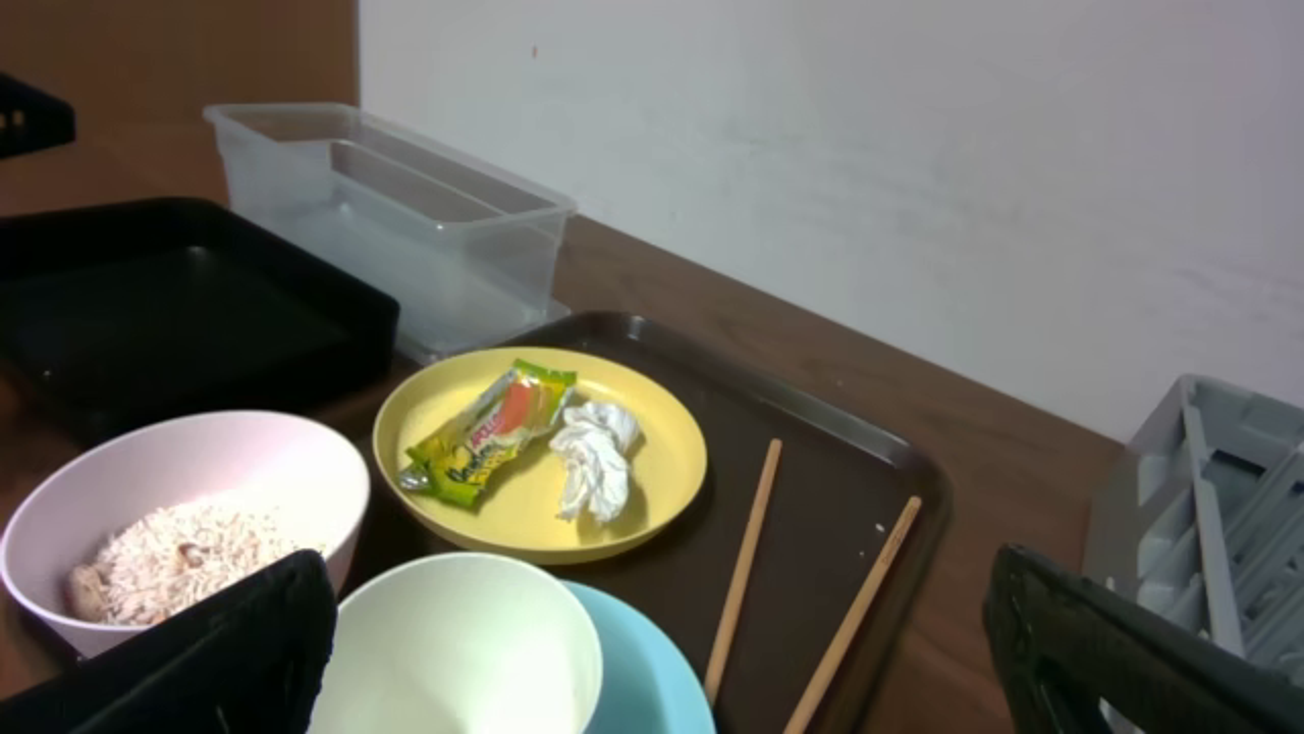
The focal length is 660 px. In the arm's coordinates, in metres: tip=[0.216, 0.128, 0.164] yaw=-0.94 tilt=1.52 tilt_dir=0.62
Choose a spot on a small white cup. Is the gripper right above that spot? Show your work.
Small white cup: pixel (469, 643)
Spot straight below the gripper: below the picture
Gap right in the picture: about -0.044 m
Gap up in the picture: about 0.088 m
Picture right, in the arm's axes = (cos(yaw), sin(yaw)) = (cos(-0.94), sin(-0.94)) = (0.590, -0.808)
Picture up, in the arm's axes = (-sin(yaw), cos(yaw)) = (0.808, 0.590)
Move = gap right * picture right + gap up * picture up = -0.044 * (0.590, -0.808) + 0.088 * (0.808, 0.590) = (0.045, 0.087) m
New position = tip + move = (0.216, 0.128) + (0.045, 0.087) = (0.261, 0.215) m
Length of the move = sqrt(0.045^2 + 0.087^2) = 0.098 m
Lined up (within 0.02 m)? 0.098 >= 0.02, so no
